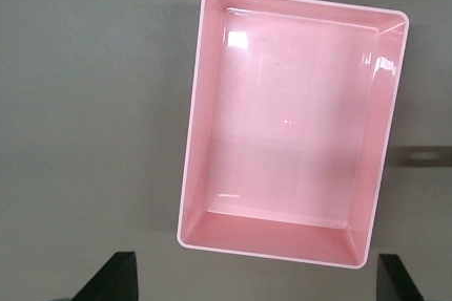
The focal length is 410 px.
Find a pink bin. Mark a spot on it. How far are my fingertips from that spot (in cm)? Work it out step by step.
Where the fingertips would meet: pixel (257, 277), depth ≈ 16.4 cm
Pink bin: pixel (286, 130), depth ≈ 58.8 cm
Forward = object depth − fingertip depth = 58.8 − 16.4 = 42.4 cm
Right of the fingertips ≈ 1.5 cm
Down from the fingertips ≈ -5.3 cm
Straight-line distance = √(forward² + right² + down²) = √(42.4² + 1.5² + (-5.3)²) = 42.8 cm
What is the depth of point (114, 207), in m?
0.604
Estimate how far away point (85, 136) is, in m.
0.588
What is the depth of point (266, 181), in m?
0.599
